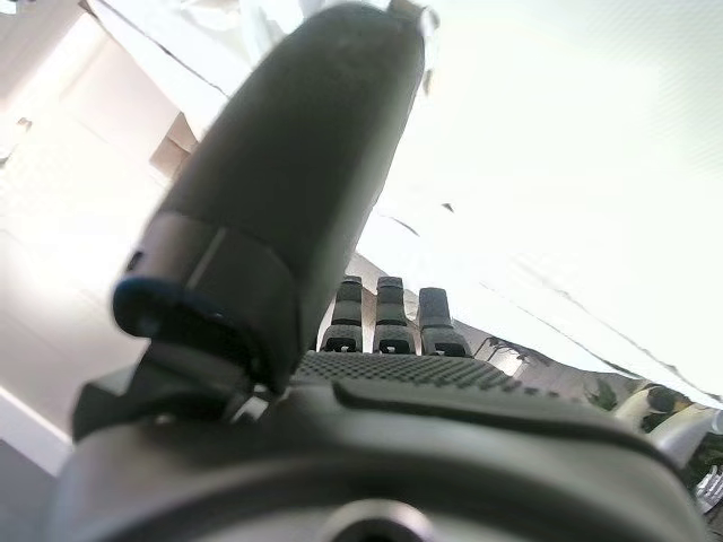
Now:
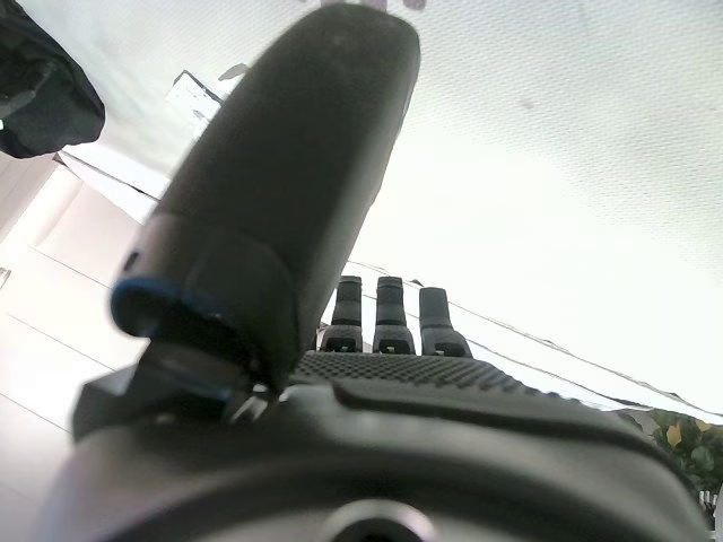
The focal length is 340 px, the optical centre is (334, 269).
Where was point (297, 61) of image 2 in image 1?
on the gripper
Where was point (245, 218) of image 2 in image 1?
on the gripper
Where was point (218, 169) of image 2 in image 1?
on the gripper
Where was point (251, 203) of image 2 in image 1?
on the gripper
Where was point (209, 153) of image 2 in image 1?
on the gripper
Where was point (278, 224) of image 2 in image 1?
on the gripper
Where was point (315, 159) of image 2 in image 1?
on the gripper
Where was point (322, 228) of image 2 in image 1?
on the gripper
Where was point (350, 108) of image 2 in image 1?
on the gripper
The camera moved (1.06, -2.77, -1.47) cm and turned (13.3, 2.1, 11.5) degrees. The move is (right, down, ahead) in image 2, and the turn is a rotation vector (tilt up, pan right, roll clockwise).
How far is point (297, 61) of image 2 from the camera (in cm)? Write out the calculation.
Same point in image 1: it moves with the camera, so can't triangulate
Estimated depth: about 6.5 cm
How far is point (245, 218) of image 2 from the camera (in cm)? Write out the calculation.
Same point in image 1: it moves with the camera, so can't triangulate
Estimated depth: about 5.3 cm
